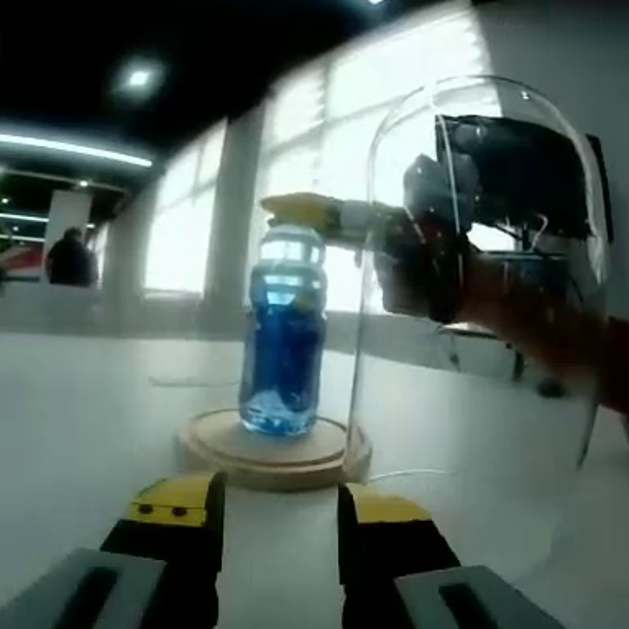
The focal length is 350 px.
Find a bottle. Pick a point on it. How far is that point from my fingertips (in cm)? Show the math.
Where the fingertips would meet: pixel (288, 466), depth ≈ 12.4 cm
Bottle: pixel (289, 281), depth ≈ 28.0 cm
Forward = object depth − fingertip depth = 28.0 − 12.4 = 15.6 cm
Right of the fingertips ≈ -0.2 cm
Down from the fingertips ≈ -9.1 cm
Straight-line distance = √(forward² + right² + down²) = √(15.6² + (-0.2)² + (-9.1)²) = 18.1 cm
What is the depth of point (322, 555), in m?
0.16
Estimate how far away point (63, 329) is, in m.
0.94
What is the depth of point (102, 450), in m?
0.25
